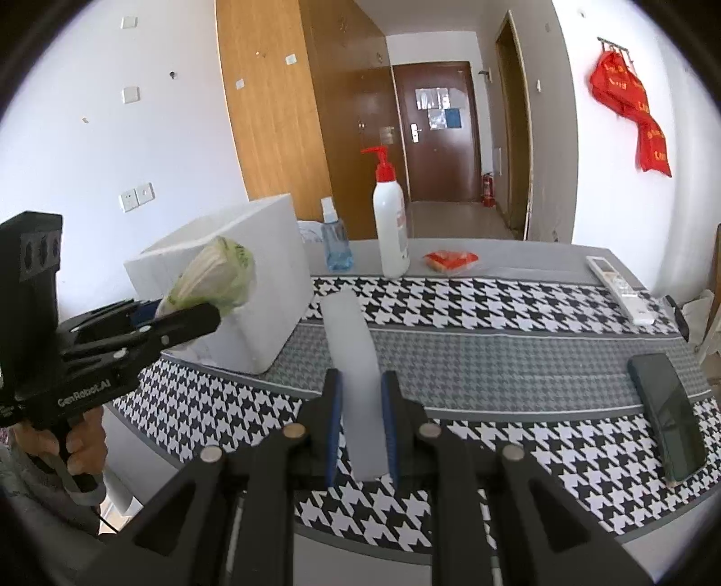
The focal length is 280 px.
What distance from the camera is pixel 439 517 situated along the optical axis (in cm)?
4.6

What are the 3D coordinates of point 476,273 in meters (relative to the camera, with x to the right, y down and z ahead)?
(0.179, -0.051, 0.400)

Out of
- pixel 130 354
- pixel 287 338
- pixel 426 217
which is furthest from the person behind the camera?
pixel 426 217

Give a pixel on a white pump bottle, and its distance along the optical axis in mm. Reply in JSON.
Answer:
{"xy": [391, 230], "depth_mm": 383}

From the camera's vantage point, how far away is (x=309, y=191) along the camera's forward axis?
4.730 feet

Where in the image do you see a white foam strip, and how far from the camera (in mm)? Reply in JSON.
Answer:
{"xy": [356, 374], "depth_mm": 123}

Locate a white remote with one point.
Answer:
(620, 289)

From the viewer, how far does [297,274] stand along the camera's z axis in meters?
0.362

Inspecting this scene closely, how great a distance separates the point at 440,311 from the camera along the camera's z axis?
34.2 centimetres

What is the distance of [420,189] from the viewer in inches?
139.58

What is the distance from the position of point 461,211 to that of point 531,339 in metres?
3.239

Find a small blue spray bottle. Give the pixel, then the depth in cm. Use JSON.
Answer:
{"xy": [336, 246], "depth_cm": 45.8}

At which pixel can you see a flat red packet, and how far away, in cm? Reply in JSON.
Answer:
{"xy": [451, 262], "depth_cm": 40.1}

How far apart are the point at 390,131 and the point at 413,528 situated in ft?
10.667

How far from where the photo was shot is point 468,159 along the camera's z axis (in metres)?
3.100

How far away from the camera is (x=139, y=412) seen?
253 mm

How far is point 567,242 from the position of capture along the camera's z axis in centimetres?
109.9

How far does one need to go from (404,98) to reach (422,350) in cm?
381.7

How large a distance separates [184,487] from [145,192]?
1.362m

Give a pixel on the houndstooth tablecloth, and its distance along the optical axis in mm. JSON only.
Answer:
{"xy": [518, 316], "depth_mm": 305}

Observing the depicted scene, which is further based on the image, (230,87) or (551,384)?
(230,87)

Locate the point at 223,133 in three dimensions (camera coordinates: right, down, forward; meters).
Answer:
(-0.810, -1.022, 1.247)

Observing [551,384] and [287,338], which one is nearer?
[551,384]
